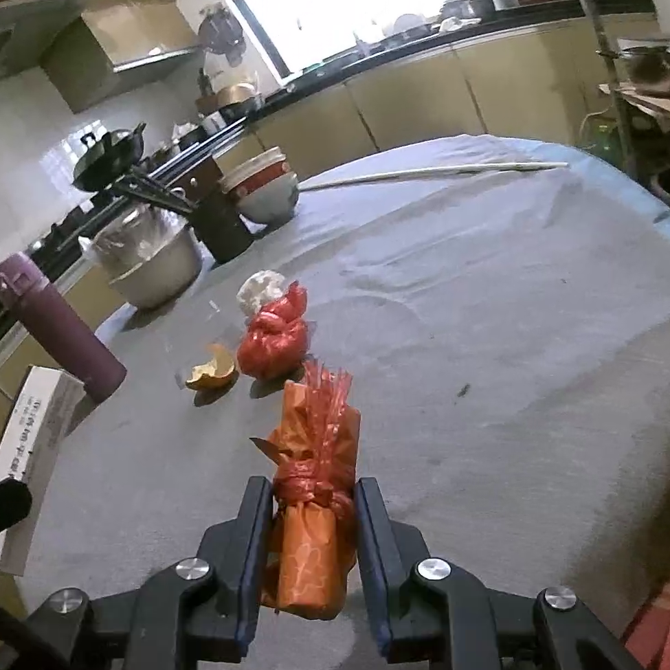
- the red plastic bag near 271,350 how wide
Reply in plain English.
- 2.0 inches, roughly.
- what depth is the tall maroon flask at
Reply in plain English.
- About 15.7 inches.
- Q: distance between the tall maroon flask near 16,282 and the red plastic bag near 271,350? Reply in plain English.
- Estimated: 13.1 inches.
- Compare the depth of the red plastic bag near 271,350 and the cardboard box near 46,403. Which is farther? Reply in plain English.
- The red plastic bag sits farther back.
